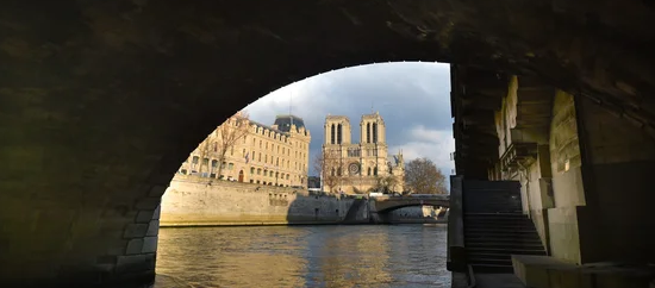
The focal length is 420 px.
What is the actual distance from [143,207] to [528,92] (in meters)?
10.2

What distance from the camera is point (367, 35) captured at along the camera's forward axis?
22.2 feet

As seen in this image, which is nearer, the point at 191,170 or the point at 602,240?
the point at 602,240

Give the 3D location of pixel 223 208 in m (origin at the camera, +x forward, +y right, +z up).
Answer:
(47.39, -11.93, -7.41)

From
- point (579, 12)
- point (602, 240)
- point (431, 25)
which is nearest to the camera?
point (579, 12)

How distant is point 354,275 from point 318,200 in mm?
53536

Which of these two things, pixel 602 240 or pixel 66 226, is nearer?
pixel 602 240

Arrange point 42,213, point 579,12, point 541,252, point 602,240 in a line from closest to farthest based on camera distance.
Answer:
point 579,12, point 602,240, point 42,213, point 541,252

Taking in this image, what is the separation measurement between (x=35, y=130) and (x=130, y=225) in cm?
373

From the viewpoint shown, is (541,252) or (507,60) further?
(541,252)

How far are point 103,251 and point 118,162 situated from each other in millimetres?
2624

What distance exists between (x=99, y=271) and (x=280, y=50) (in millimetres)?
7740

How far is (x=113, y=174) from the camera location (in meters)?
10.1

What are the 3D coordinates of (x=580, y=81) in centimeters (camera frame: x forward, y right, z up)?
(528, 316, 78)

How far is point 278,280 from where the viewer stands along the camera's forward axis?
37.1 feet

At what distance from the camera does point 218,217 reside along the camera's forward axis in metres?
46.6

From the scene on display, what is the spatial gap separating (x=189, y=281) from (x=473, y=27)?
9.59 m

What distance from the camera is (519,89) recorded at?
9.56 m

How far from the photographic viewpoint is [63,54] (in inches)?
276

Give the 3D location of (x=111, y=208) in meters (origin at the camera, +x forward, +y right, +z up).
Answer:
(10.59, -5.56, -1.67)

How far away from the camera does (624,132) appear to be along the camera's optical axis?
7494 mm

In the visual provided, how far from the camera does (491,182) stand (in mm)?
19951

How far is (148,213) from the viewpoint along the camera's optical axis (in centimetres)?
1159
